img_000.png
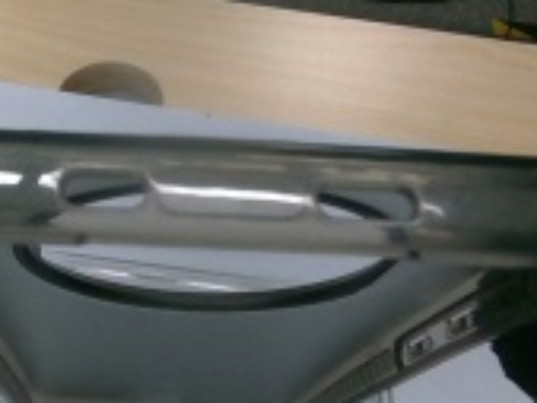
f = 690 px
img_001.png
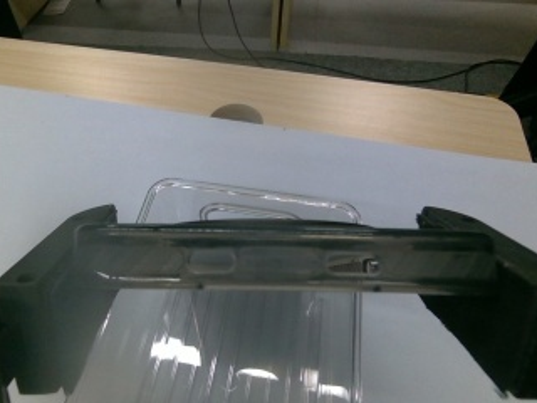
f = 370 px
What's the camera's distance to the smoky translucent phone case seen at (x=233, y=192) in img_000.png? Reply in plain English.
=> The smoky translucent phone case seen at (x=233, y=192) in img_000.png appears at a camera distance of 6.0 cm.
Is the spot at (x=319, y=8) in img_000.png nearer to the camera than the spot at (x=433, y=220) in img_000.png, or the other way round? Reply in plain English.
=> The nearer to the camera, of the spot at (x=433, y=220) in img_000.png and the spot at (x=319, y=8) in img_000.png, is the spot at (x=433, y=220) in img_000.png.
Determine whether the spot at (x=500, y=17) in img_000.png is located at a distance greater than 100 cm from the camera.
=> Yes
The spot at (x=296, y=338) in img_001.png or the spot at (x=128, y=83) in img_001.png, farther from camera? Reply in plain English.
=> For the spot at (x=296, y=338) in img_001.png versus the spot at (x=128, y=83) in img_001.png, the deeper object is the spot at (x=128, y=83) in img_001.png.
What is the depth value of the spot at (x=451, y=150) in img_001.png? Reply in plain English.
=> The spot at (x=451, y=150) in img_001.png is at a depth of 32.8 cm.
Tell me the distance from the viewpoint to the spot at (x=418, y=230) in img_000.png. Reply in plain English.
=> The spot at (x=418, y=230) in img_000.png is at a depth of 6.5 cm.
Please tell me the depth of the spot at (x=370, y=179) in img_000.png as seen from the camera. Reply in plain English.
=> The spot at (x=370, y=179) in img_000.png is at a depth of 6.4 cm.
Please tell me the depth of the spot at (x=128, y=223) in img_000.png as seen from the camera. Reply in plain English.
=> In camera coordinates, the spot at (x=128, y=223) in img_000.png has a depth of 5.9 cm.
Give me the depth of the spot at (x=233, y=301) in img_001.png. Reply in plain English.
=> Looking through the camera, the spot at (x=233, y=301) in img_001.png is about 21.6 cm away.
